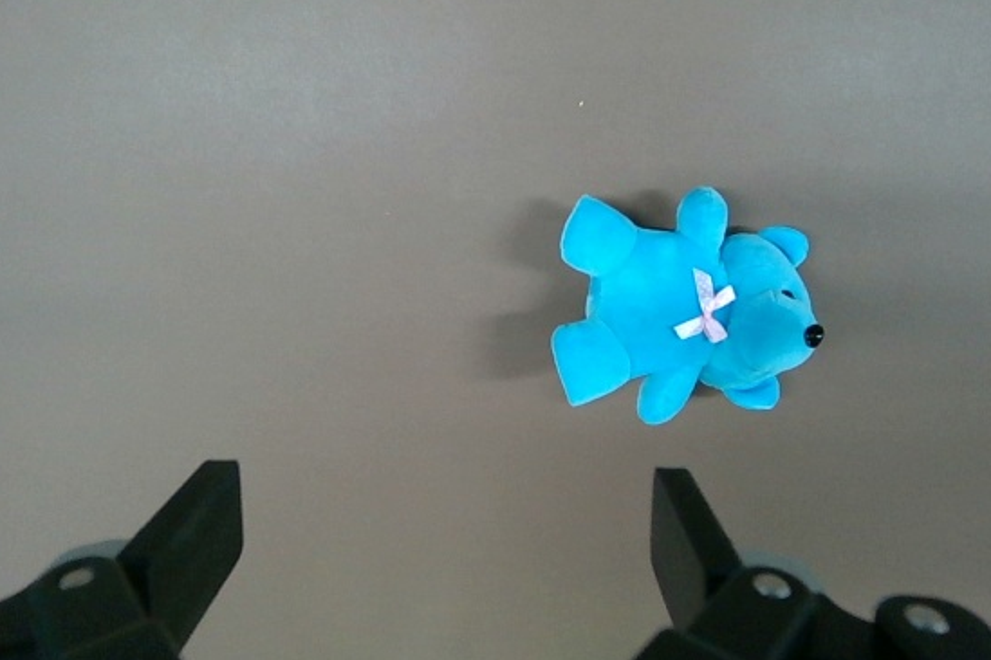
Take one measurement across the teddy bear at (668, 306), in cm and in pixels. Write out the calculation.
Actual size ≈ 16.0 cm
Edge pixels: (585, 313), (809, 295)
Apparent size = √((809 - 585)² + (313 - 295)²) = 225 px
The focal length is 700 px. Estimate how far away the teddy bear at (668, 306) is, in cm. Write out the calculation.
Distance from the camera = focal length × actual size / apparent size = 700 × 16.0 / 225 = 49.8 cm
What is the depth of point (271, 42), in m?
0.525
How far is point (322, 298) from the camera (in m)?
0.559
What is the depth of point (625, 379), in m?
0.512
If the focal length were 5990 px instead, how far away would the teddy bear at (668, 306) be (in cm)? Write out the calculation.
Distance from the camera = focal length × actual size / apparent size = 5990 × 16.0 / 225 = 426.0 cm
